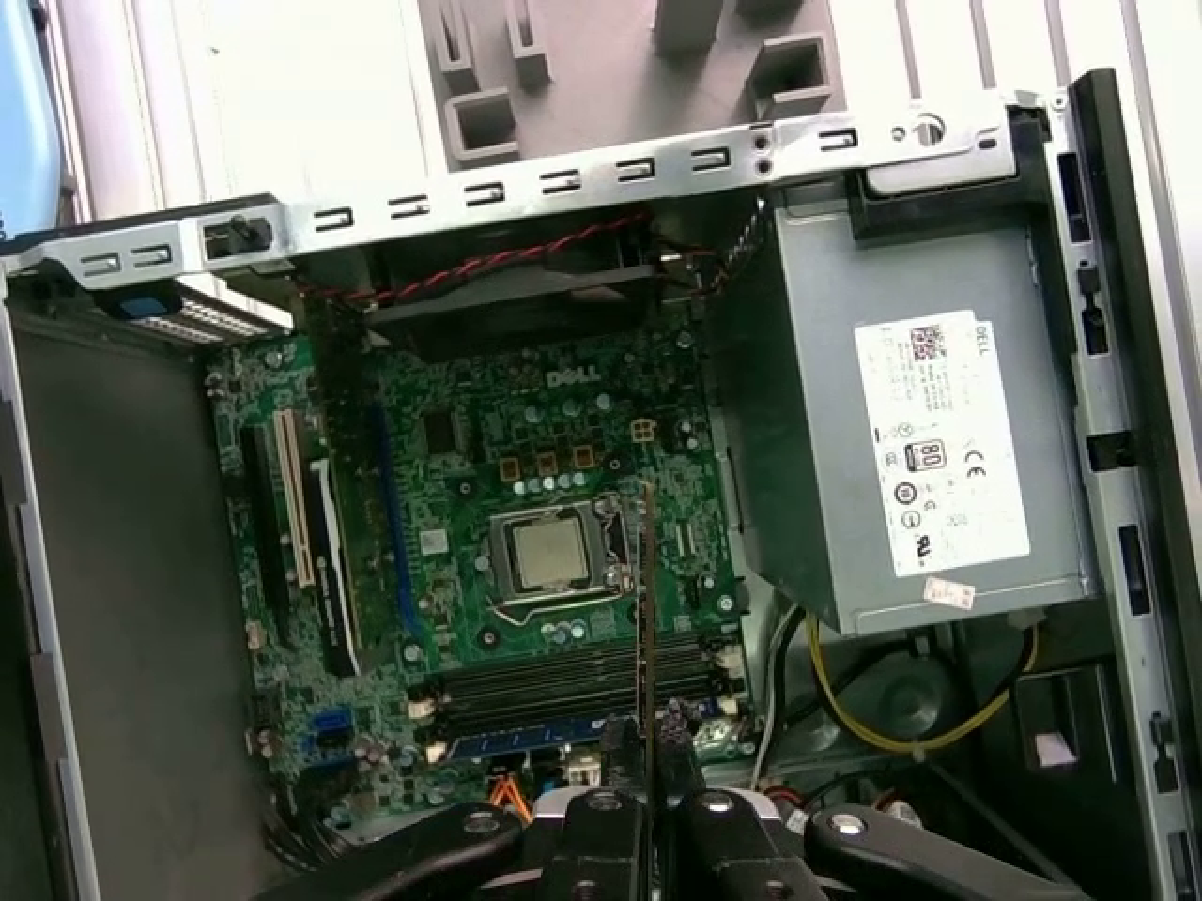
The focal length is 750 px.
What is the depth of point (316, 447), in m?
0.36
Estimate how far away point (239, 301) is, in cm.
30.9
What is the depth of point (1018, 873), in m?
0.10
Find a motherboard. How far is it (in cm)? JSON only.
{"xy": [436, 517], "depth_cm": 36.8}
